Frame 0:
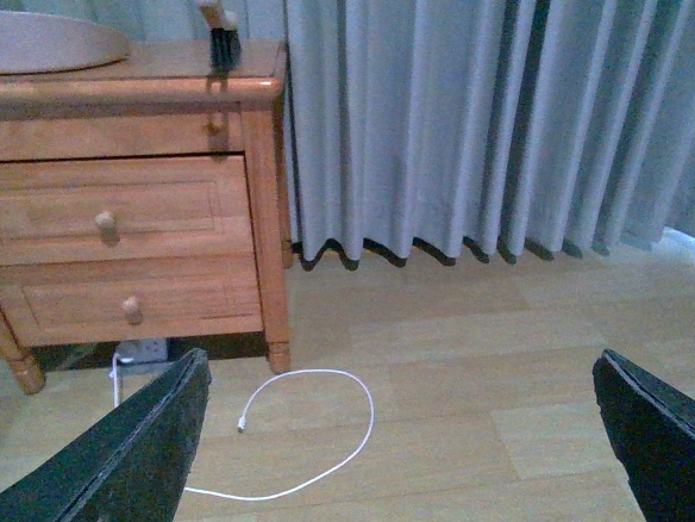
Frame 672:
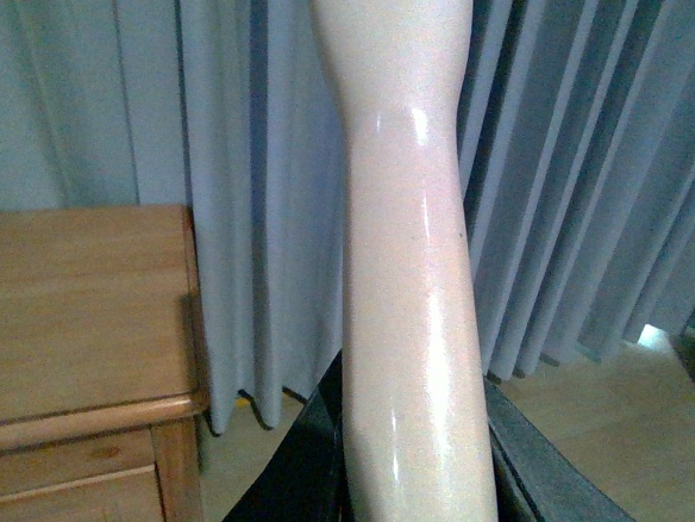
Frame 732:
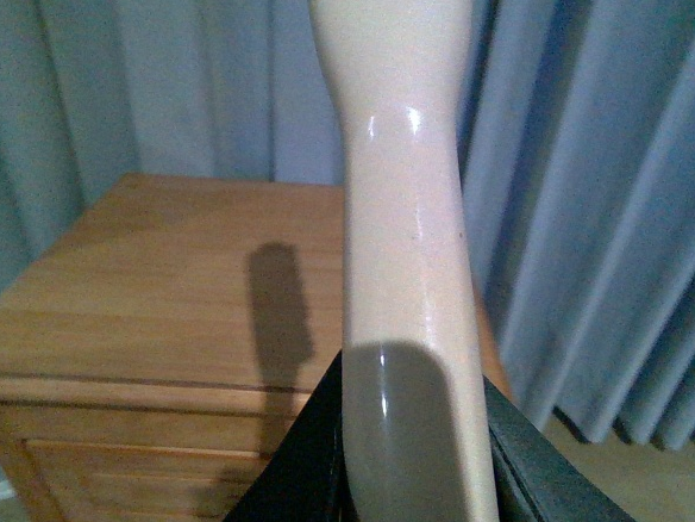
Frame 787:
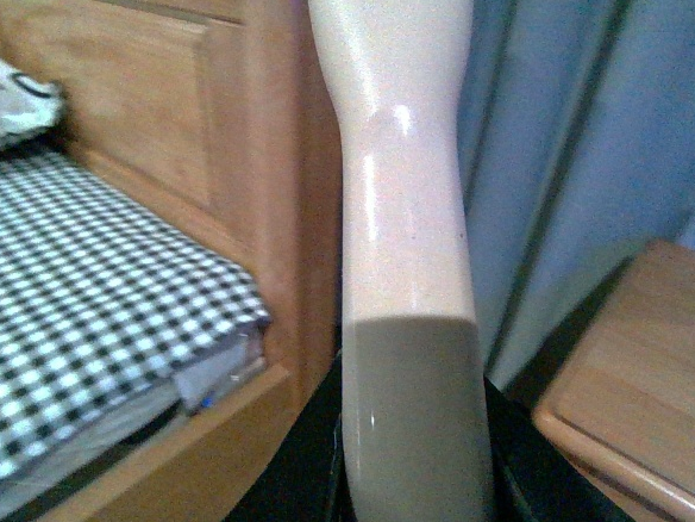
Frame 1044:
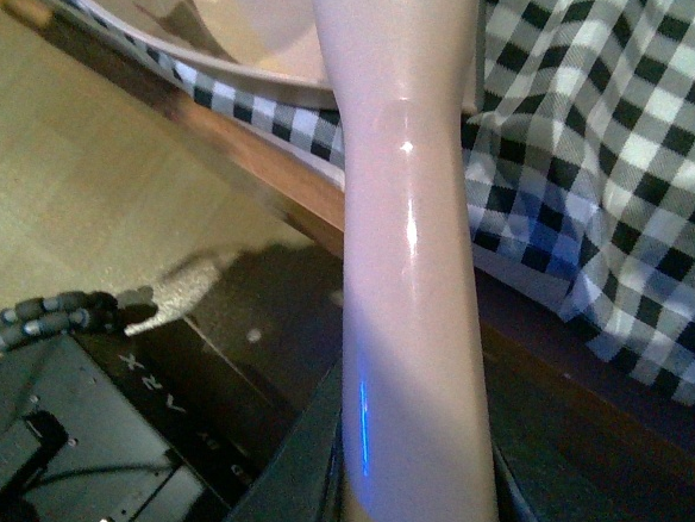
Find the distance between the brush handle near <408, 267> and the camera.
About 7.7 centimetres.
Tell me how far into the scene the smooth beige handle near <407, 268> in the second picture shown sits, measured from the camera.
About 7.8 centimetres.
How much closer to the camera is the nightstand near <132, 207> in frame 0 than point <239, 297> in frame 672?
22.1 centimetres.
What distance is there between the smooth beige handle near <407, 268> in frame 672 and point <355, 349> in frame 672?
About 1.6 centimetres.
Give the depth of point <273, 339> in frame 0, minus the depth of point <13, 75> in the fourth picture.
16.0 centimetres.
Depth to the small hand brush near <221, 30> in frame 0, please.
About 66.4 centimetres.
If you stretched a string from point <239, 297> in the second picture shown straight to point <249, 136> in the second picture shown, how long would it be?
About 30.5 centimetres.
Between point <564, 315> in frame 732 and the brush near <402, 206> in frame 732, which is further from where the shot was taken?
Point <564, 315> in frame 732.
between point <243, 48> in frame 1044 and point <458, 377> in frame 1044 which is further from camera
Point <243, 48> in frame 1044.
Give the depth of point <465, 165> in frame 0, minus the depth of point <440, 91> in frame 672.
84.5 centimetres.
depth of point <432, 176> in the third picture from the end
About 8.6 centimetres.
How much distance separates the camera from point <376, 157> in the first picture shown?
About 94.1 centimetres.
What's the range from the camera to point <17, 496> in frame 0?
About 6.3 centimetres.
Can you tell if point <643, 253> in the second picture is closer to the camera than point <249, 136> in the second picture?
No.
